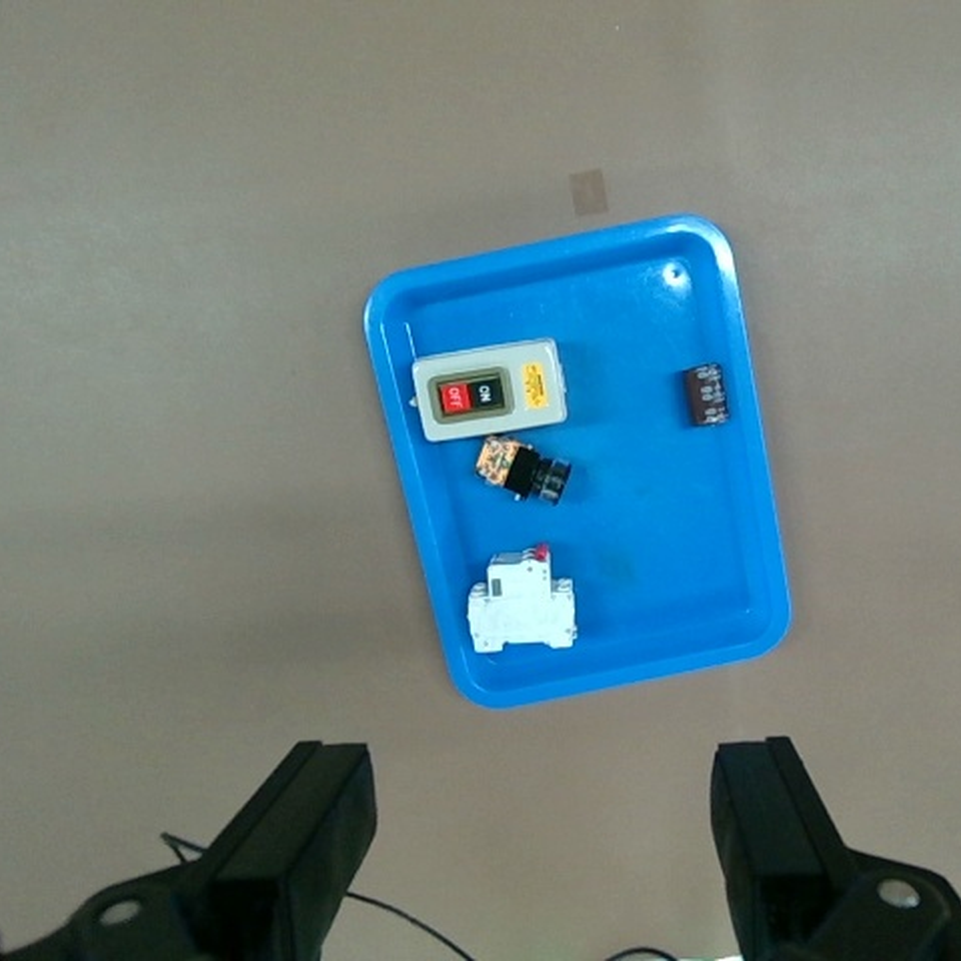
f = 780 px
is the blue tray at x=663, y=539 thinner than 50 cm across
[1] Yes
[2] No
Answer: [1] Yes
